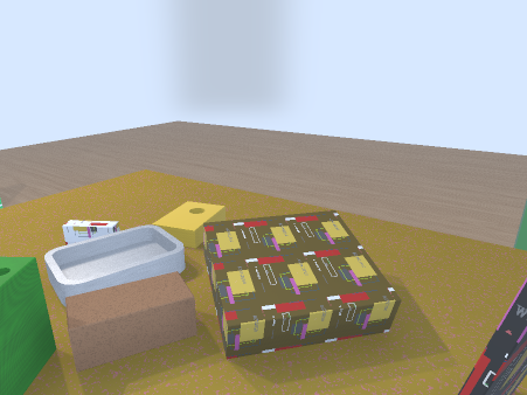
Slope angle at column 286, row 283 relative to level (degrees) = 14 degrees
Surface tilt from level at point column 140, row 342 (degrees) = 90 degrees
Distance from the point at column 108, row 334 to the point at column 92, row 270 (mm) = 136 mm
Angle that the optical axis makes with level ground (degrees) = 19 degrees
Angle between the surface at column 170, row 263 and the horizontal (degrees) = 90 degrees
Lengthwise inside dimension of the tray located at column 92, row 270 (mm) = 111 mm
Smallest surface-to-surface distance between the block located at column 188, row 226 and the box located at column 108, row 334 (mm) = 117 mm
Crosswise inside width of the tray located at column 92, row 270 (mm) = 75 mm
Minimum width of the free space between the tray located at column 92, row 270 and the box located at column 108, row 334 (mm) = 38 mm
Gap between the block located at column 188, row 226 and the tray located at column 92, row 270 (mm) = 7 mm
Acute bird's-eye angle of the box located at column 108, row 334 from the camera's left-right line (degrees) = 29 degrees
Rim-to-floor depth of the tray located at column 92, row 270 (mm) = 17 mm
